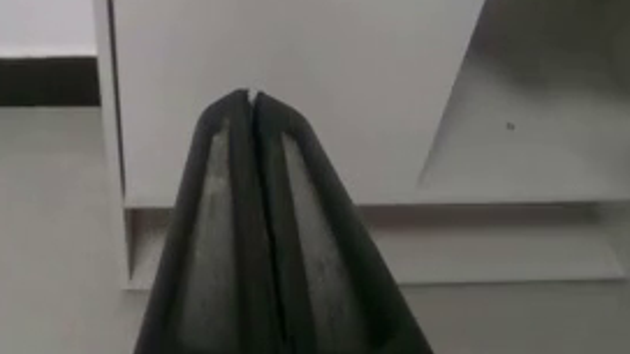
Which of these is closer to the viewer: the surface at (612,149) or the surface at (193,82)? The surface at (193,82).
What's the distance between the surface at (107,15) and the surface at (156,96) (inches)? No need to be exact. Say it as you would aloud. Three inches.
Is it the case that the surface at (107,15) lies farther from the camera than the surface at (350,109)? No.
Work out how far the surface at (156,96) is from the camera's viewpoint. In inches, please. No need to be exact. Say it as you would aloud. Twenty-two inches.
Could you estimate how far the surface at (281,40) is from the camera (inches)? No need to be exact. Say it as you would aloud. Twenty-two inches.
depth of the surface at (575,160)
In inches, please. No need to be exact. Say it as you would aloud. Thirty-one inches.
